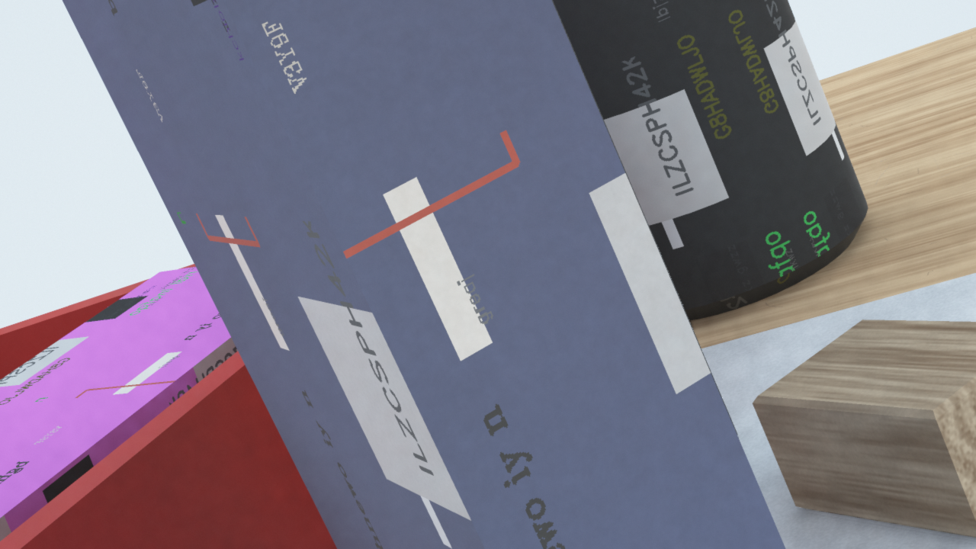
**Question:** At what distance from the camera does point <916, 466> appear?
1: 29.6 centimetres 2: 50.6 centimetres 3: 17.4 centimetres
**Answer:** 1

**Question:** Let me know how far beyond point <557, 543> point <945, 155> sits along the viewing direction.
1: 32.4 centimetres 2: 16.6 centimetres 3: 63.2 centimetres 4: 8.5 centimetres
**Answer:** 1

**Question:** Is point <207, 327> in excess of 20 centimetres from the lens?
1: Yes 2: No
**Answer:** 1

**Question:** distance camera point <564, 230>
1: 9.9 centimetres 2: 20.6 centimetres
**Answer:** 2

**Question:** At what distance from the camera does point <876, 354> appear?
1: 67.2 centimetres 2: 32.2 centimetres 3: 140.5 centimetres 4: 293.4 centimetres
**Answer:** 2

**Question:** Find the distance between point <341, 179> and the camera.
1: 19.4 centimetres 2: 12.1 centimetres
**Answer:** 1

